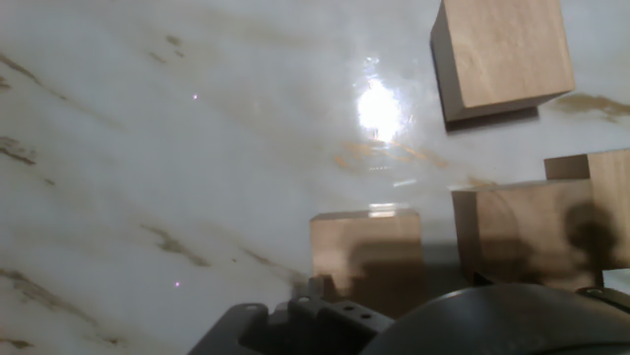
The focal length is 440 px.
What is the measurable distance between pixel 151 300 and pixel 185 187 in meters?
0.083

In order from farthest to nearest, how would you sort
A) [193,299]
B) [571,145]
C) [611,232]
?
[193,299]
[571,145]
[611,232]

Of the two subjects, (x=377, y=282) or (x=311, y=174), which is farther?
(x=311, y=174)

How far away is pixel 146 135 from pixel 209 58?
7.0 cm

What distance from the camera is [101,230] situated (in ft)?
1.050

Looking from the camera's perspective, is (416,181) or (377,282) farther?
(416,181)

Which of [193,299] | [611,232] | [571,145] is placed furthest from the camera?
[193,299]

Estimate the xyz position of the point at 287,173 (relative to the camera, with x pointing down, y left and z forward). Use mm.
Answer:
(-4, 23, 304)

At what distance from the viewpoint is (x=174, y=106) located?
12.35 inches

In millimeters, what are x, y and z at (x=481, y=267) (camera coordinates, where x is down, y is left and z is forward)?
(47, -85, 236)

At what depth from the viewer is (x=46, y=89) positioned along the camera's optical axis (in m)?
0.325

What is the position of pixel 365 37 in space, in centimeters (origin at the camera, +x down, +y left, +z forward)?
(-9.4, -3.0, 29.9)

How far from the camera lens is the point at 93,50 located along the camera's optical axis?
32.1 centimetres

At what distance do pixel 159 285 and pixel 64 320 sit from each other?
0.255ft

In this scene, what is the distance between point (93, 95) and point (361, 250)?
0.225 meters

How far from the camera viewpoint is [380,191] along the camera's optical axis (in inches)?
11.70

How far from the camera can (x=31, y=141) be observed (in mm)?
326

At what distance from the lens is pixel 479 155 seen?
29.0cm

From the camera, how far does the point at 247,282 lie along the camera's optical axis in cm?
30.8

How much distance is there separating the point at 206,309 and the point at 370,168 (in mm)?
150

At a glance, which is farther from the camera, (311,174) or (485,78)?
(311,174)

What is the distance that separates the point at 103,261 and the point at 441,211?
0.784ft

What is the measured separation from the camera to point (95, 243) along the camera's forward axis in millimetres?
321
